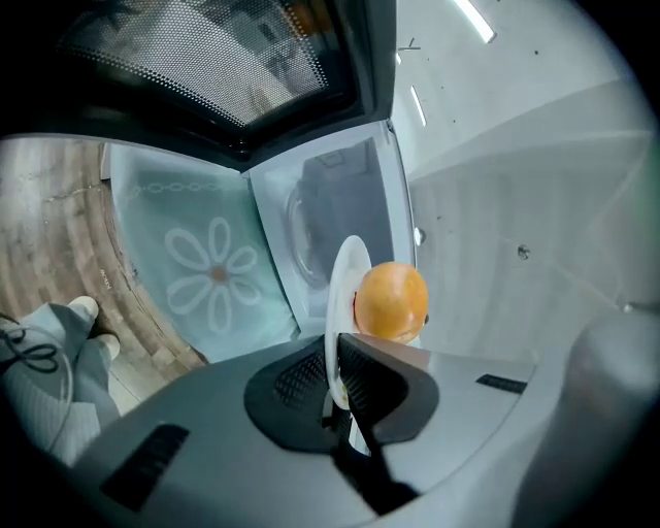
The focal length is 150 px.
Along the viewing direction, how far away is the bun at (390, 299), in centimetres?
12.4 centimetres
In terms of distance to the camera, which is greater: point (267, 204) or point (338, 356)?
point (267, 204)
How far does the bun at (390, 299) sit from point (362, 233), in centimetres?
37.2 centimetres
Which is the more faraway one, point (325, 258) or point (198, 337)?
point (325, 258)
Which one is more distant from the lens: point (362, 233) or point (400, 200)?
point (362, 233)
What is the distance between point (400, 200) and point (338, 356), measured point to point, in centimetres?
19.4 centimetres
